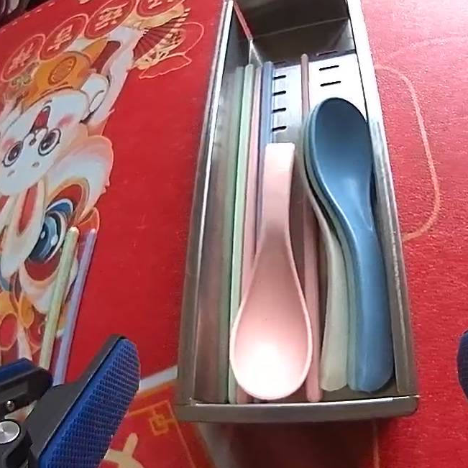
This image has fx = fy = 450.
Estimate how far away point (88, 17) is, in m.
0.450
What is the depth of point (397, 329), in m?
0.160
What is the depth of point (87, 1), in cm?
47.9
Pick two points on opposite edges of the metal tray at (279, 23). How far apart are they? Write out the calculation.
Physical span ≈ 9.5 cm
Edge pixels: (192, 209), (392, 189)
Apparent span = √((392 - 192)² + (209 - 189)²) = 201 px
